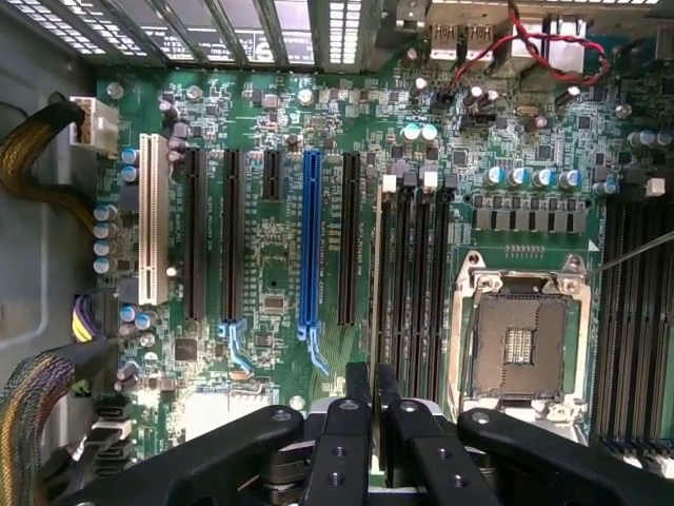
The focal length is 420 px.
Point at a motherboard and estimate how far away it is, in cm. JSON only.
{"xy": [275, 265], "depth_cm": 22.1}
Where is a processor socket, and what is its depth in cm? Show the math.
Location: (516, 337)
Edges: (451, 333), (587, 338)
Span in pixels = √((587 - 451)² + (338 - 333)²) = 136 px
True span ≈ 7.6 cm
Distance from the camera = focal length · true span / span in pixels = 420 · 7.6 / 136 = 23.5 cm
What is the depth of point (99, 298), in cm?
20.2
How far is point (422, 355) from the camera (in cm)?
22.3
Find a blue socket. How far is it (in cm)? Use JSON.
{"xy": [311, 242], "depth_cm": 21.5}
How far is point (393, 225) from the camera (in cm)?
21.8
